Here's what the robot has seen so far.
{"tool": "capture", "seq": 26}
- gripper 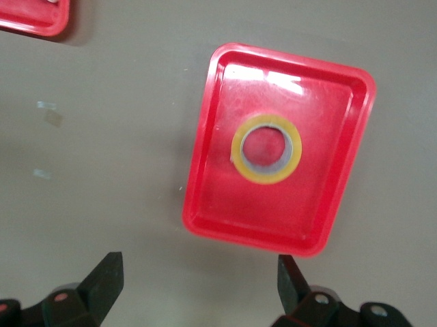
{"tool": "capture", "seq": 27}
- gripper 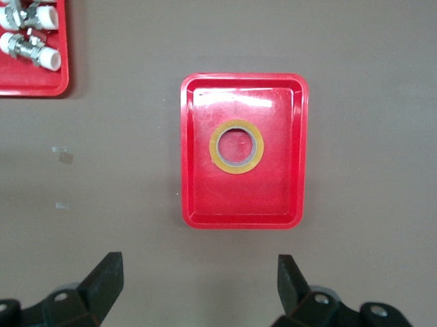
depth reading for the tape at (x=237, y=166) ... 57.5 cm.
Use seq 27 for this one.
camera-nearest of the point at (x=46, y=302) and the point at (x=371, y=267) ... The point at (x=46, y=302).
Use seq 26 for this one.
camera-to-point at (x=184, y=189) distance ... 49.0 cm.
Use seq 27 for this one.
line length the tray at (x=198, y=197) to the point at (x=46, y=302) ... 49.2 cm.
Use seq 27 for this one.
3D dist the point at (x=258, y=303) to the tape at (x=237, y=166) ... 34.1 cm.
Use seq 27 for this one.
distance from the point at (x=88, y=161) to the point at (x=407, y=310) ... 83.6 cm.
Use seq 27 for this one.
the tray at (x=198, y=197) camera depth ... 59.6 cm.
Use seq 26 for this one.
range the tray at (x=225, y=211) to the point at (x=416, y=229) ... 35.7 cm.
